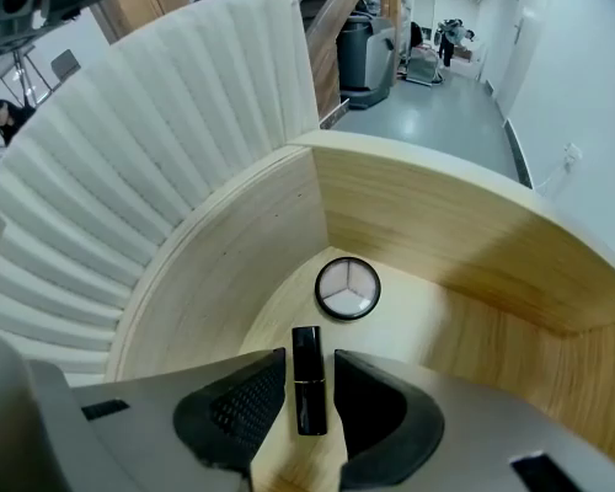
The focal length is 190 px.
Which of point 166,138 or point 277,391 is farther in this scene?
point 277,391

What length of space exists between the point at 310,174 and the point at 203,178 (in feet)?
0.177

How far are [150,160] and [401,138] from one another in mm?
1357

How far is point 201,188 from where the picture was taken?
79mm

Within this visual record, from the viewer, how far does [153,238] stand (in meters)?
0.071

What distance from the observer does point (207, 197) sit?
83 mm

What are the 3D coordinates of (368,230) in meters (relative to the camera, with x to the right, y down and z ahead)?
(0.039, -0.010, 0.115)

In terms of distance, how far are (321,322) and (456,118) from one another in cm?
196.3

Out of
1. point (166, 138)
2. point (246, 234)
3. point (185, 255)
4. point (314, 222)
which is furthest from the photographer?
point (314, 222)

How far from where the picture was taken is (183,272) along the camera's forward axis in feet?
0.260

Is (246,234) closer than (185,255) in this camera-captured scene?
No

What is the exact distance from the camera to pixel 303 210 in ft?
0.374

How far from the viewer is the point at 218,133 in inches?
2.75

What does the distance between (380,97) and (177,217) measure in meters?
1.827

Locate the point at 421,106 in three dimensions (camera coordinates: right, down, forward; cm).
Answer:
(95.4, -121.7, 124.8)

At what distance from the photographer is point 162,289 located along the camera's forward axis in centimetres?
7.2

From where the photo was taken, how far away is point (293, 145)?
0.288 feet

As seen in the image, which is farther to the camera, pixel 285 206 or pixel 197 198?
pixel 285 206

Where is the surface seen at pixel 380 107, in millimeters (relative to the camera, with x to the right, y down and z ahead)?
(571, -1115, 1255)

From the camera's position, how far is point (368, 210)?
103 millimetres

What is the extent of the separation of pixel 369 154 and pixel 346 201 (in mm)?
33

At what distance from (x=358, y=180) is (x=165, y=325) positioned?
121 millimetres

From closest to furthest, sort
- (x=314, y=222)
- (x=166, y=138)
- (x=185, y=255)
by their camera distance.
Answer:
(x=166, y=138)
(x=185, y=255)
(x=314, y=222)
